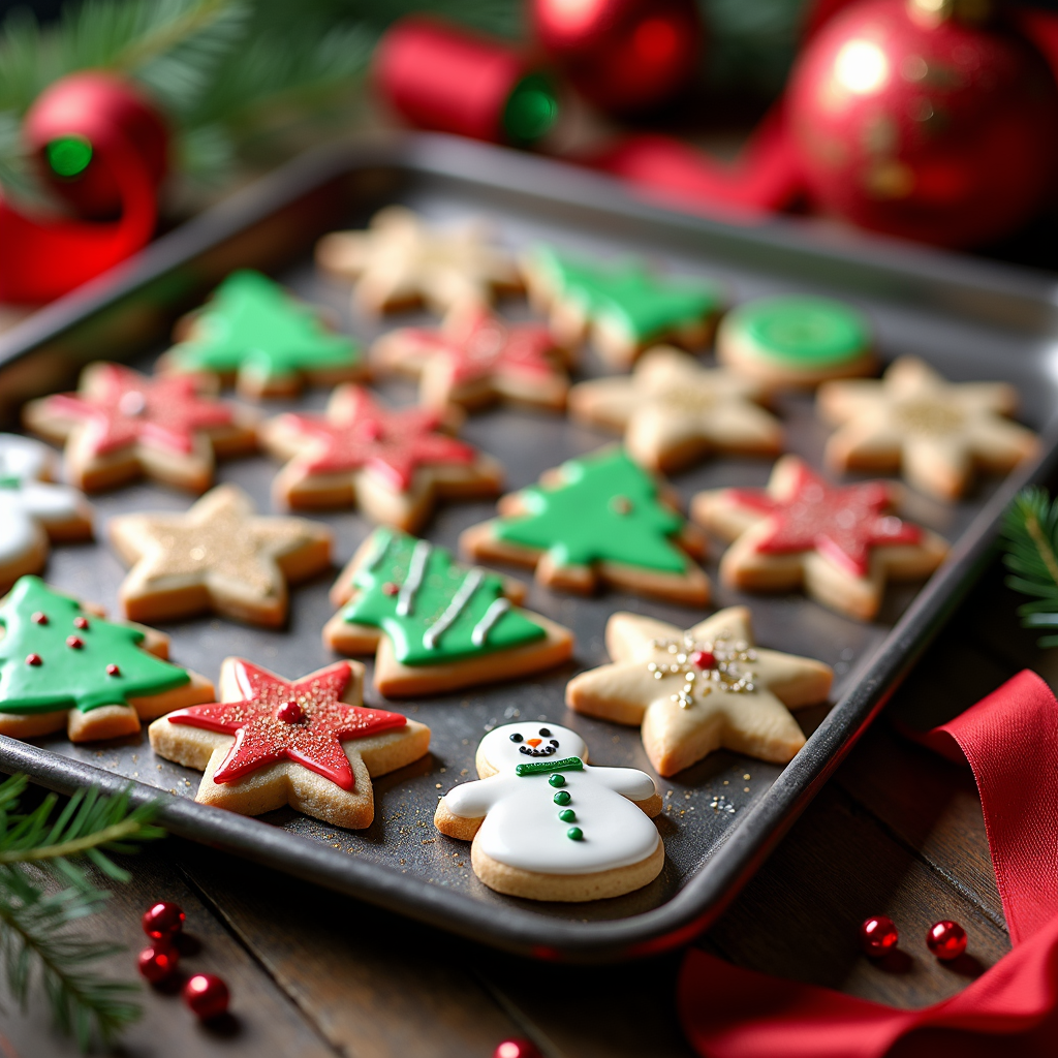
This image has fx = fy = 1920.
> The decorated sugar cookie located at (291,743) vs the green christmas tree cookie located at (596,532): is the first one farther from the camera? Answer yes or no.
no
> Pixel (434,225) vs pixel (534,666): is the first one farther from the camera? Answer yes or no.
yes
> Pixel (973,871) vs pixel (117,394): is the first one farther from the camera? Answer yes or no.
no
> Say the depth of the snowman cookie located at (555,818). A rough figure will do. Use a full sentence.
The depth of the snowman cookie located at (555,818) is 19 inches.
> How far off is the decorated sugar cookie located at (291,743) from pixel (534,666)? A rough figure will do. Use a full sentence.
As the crow flies, pixel (534,666) to the decorated sugar cookie located at (291,743) is 3 inches.
